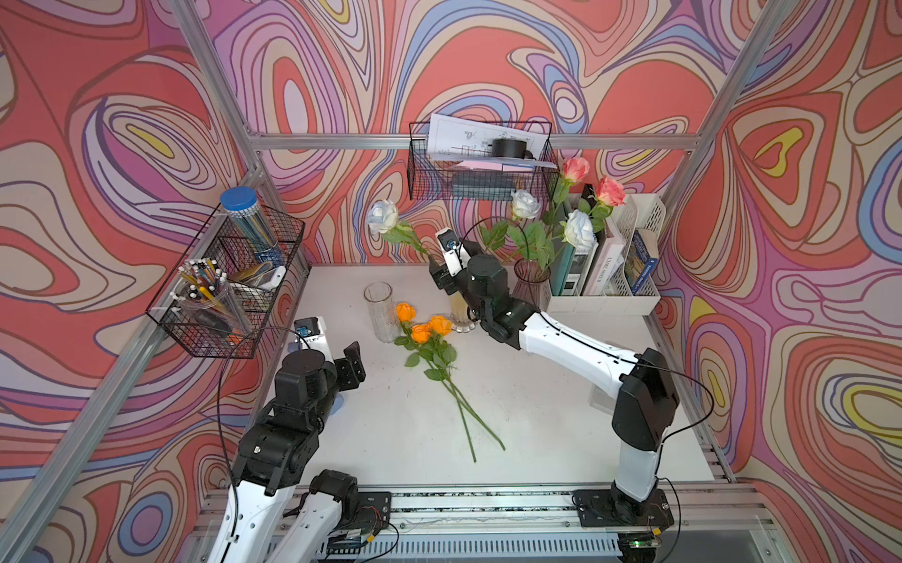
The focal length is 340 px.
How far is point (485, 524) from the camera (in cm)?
74.0
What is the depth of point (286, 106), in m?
0.861
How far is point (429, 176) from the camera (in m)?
1.019
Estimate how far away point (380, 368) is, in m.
0.978
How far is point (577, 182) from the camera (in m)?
0.872
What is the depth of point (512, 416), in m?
0.888
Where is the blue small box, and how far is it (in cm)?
(639, 266), 103.0 cm
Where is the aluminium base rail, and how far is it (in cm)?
(423, 527), 73.4 cm
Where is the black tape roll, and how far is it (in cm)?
(509, 148), 83.5 cm
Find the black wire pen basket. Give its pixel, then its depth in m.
(229, 290), 0.671 m
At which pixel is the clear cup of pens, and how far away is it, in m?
(203, 289), 0.575 m
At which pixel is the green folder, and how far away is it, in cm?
(564, 251), 89.7 cm
